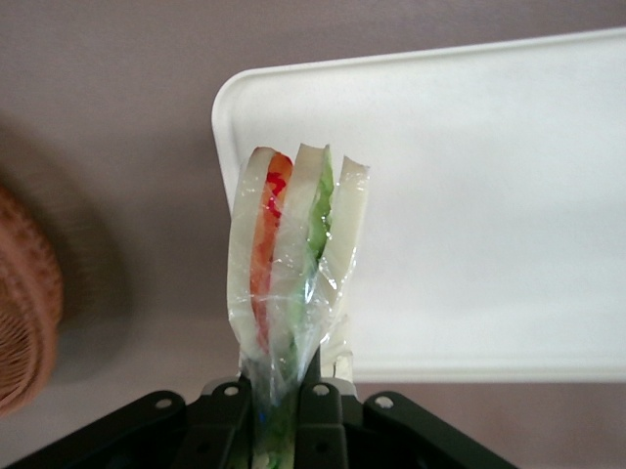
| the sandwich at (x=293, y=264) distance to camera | 12.8 cm |
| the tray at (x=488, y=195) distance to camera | 27.0 cm |
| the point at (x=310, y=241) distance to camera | 13.3 cm |
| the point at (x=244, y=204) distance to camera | 13.7 cm |
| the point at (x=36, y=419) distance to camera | 43.5 cm |
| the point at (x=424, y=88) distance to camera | 24.4 cm |
